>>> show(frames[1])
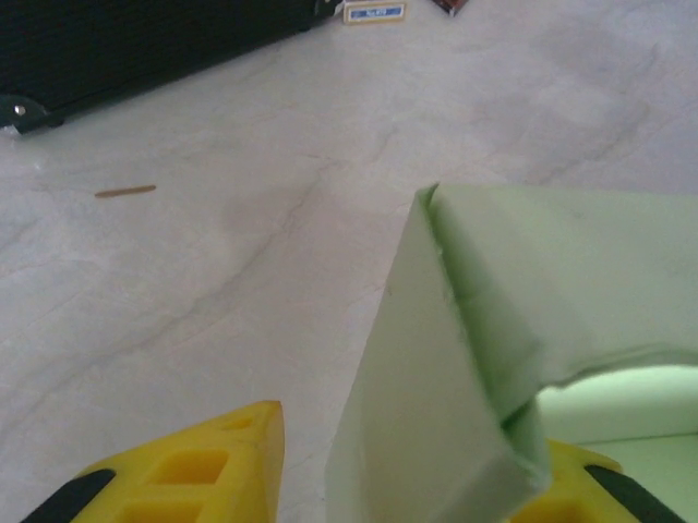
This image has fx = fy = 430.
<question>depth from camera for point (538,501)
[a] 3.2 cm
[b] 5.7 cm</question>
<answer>[b]</answer>
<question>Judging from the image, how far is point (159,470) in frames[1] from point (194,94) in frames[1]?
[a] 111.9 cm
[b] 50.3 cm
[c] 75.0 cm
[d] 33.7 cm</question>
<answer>[d]</answer>
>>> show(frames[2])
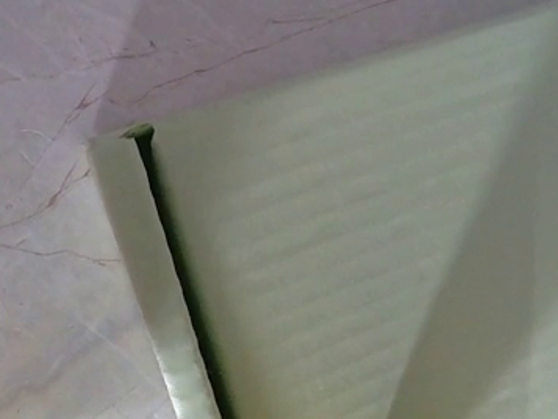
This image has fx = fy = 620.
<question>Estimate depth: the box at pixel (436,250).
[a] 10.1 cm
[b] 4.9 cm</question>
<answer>[a]</answer>
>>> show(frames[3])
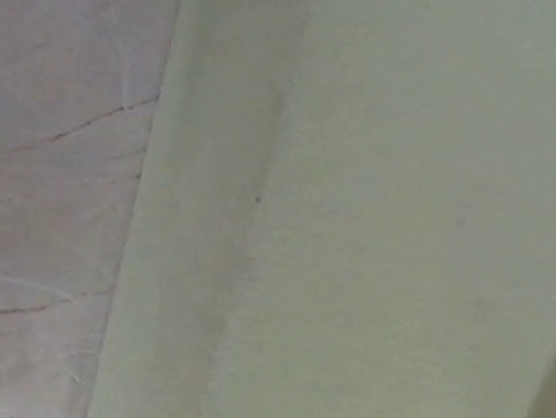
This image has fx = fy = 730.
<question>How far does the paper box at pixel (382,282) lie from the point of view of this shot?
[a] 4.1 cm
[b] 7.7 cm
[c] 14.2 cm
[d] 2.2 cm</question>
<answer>[b]</answer>
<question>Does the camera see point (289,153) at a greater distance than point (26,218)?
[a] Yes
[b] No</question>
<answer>[b]</answer>
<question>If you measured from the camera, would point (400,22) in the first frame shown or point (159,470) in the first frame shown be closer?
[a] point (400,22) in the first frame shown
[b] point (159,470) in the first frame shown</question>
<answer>[b]</answer>
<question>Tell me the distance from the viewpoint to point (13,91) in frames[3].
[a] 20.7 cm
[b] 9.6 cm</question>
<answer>[b]</answer>
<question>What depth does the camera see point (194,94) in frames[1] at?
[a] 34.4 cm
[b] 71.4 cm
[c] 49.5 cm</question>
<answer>[a]</answer>
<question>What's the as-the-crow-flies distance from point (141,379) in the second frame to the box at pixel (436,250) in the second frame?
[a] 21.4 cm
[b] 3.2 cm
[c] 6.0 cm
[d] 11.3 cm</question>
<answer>[c]</answer>
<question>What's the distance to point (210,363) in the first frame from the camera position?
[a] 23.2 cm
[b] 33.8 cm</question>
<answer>[a]</answer>
